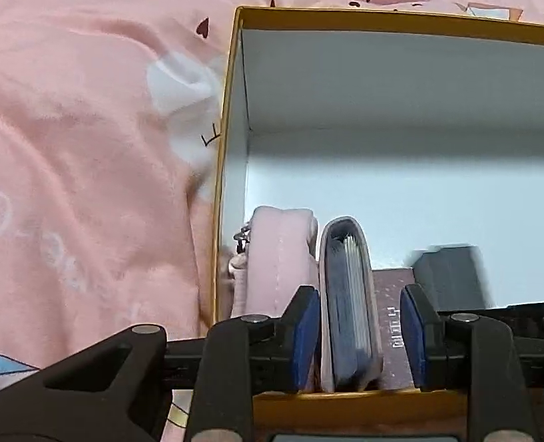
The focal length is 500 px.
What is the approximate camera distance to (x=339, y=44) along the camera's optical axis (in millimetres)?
288

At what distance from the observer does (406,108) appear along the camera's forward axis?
34.2 cm

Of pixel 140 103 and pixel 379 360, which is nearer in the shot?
pixel 379 360

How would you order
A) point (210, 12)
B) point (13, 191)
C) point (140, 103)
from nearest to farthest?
point (13, 191)
point (140, 103)
point (210, 12)

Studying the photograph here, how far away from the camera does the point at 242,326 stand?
106mm

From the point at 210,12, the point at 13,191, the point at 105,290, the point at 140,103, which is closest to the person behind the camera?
the point at 13,191

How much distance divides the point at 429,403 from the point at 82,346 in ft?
0.55

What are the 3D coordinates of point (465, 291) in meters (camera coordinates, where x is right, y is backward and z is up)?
(0.095, -0.232, -0.036)

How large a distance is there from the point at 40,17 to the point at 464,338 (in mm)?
340

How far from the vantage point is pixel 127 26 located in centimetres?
32.2

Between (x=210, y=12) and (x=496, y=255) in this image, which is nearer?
(x=496, y=255)

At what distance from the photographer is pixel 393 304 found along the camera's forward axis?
21.6 cm

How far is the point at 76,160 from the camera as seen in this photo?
0.27 metres

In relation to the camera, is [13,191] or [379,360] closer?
[379,360]

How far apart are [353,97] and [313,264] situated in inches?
6.83

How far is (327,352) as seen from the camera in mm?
195

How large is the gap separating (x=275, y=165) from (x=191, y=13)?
0.13 metres

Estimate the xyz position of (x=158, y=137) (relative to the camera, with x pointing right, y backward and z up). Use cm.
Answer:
(-6.8, -28.8, 4.8)

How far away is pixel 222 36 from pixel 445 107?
0.572 feet

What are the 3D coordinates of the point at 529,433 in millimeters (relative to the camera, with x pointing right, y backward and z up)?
(34, -58, -31)

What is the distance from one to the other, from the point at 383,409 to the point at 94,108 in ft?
0.72

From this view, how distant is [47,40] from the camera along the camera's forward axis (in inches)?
11.18

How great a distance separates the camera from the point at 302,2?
389mm
